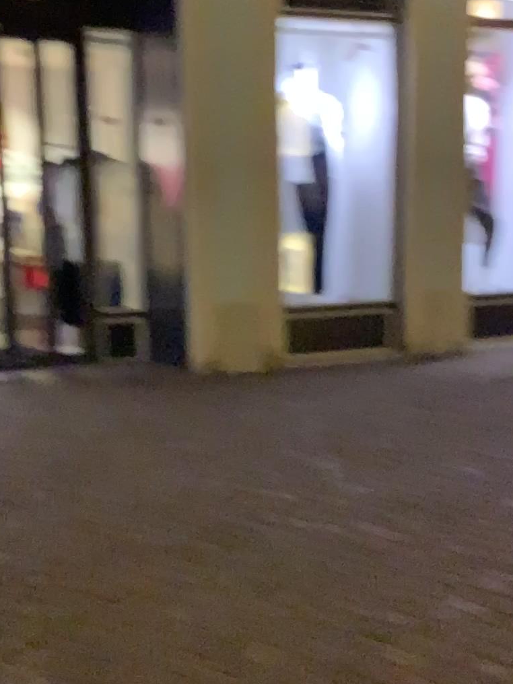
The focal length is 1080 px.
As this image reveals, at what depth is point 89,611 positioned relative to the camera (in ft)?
9.83

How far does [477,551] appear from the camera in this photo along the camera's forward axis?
3616 millimetres

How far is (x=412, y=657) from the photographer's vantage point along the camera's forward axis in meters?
2.83

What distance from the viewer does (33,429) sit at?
4.82 meters

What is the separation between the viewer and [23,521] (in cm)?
367

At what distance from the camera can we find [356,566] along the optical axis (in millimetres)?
3443

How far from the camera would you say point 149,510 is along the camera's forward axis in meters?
3.87

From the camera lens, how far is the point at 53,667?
2.66 metres
